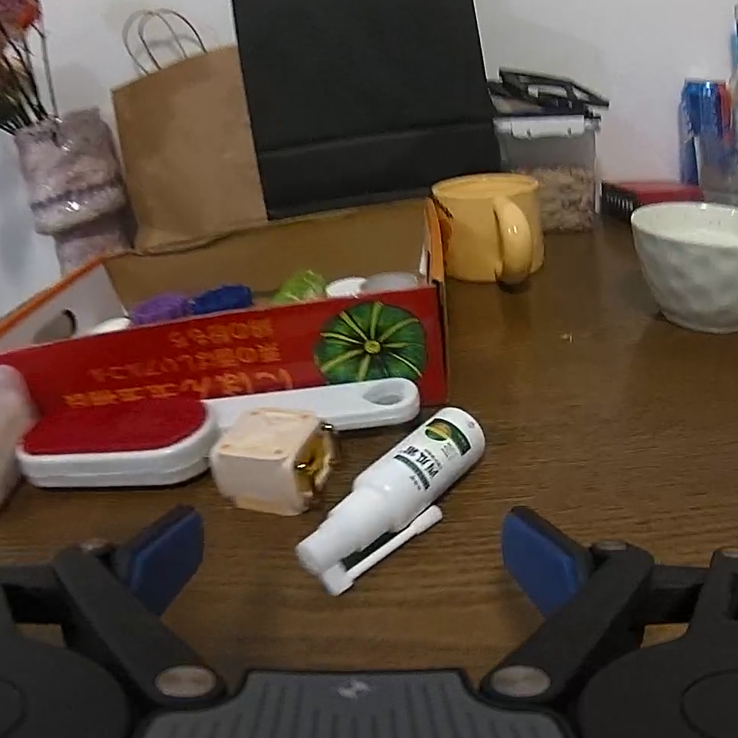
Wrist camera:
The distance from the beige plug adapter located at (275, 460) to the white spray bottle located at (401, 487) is 56 millimetres.
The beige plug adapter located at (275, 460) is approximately 55 millimetres in width.
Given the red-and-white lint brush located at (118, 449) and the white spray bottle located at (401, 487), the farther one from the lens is the red-and-white lint brush.
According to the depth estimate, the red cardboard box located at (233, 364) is 309 millimetres from the camera.
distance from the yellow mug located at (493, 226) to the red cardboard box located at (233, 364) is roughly 253 millimetres
